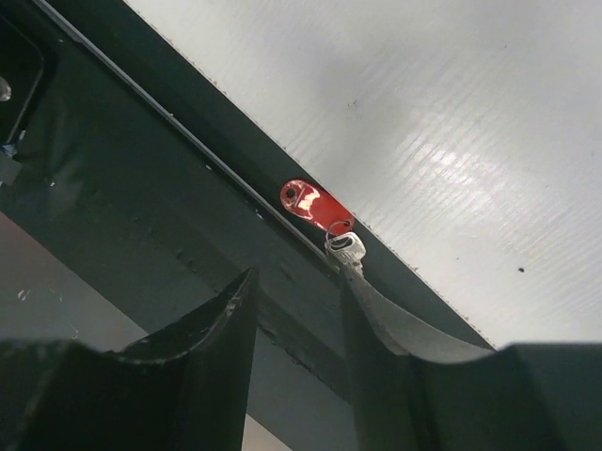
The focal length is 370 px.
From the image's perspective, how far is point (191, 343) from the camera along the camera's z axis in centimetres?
7.4

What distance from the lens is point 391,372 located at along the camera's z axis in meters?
0.064

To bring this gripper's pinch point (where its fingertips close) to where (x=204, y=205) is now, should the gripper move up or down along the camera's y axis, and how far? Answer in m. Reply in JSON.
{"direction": "up", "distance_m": 0.032}

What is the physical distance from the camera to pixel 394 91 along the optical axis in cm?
17.9

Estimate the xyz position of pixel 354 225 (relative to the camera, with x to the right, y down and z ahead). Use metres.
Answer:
(0.029, -0.003, 0.208)

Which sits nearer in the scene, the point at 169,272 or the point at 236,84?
the point at 236,84

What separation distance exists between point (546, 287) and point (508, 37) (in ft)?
0.433

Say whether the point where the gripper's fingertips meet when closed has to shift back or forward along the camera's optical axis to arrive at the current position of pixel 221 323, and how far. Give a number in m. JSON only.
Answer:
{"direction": "back", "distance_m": 0.062}

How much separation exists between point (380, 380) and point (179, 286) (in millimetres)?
191

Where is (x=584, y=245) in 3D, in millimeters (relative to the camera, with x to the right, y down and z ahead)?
(148, 8, 190)

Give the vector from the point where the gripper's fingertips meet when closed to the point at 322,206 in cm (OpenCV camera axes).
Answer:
(1.2, -3.1, 5.5)

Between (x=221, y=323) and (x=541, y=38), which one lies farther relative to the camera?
(x=541, y=38)

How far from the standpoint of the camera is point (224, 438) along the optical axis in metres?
0.083

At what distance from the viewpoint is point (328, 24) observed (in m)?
0.173

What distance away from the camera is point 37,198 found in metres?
0.231

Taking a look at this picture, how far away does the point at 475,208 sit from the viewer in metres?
0.193

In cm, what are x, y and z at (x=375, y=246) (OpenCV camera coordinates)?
(4.2, 0.9, 21.0)

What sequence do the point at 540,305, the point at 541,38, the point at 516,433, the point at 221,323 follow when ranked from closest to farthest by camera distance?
the point at 516,433, the point at 221,323, the point at 541,38, the point at 540,305

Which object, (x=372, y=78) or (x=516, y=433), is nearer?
(x=516, y=433)

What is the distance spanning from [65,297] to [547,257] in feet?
1.026

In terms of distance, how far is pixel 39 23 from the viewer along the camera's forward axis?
0.194 meters

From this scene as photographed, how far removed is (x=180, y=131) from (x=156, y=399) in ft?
0.585

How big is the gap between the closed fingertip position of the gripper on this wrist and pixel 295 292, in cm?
7.9

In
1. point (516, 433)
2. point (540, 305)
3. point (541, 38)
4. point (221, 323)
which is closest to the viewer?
point (516, 433)

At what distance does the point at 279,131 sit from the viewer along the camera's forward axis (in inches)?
7.67

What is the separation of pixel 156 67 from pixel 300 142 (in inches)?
3.39
